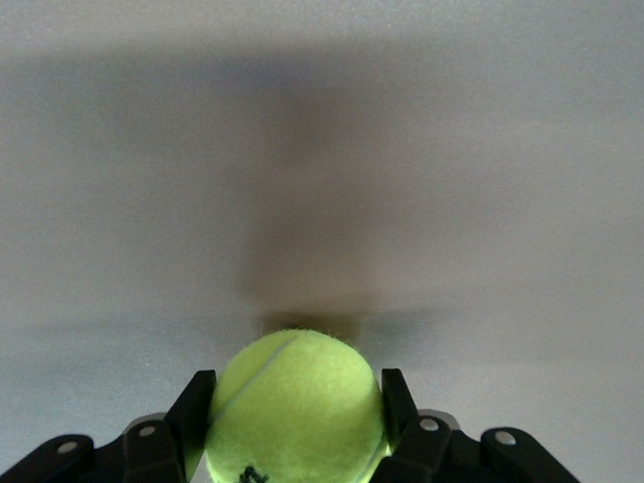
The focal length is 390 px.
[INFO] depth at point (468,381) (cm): 18.1
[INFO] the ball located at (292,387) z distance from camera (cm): 12.4
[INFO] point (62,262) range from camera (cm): 15.3
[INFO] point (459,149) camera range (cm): 12.7
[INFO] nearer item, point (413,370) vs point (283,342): point (283,342)
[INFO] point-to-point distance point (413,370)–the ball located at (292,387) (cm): 7.6
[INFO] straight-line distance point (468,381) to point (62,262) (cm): 18.2
